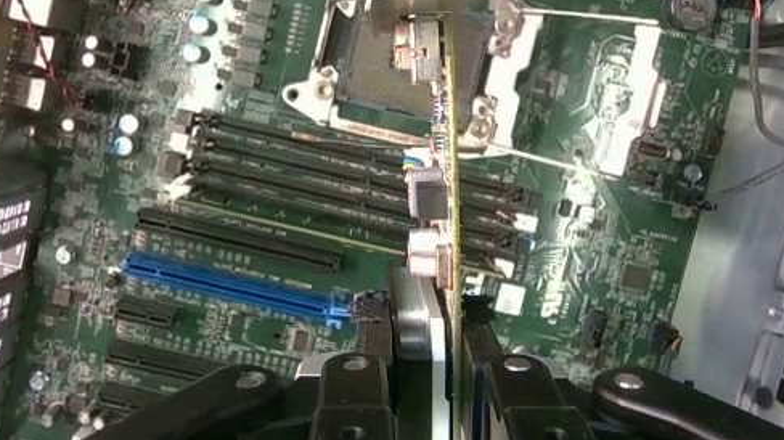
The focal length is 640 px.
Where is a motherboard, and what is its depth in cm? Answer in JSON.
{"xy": [240, 119], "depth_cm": 27.4}
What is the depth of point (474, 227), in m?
0.275
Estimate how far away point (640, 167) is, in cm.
28.1
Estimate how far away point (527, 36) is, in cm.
26.6
